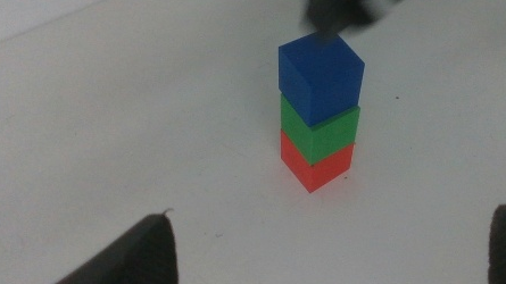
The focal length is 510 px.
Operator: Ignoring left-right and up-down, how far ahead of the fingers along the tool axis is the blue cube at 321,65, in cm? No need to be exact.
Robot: Looks like 29 cm.
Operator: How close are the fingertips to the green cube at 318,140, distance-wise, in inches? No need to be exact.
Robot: approx 13 in
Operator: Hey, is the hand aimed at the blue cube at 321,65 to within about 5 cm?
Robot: Yes
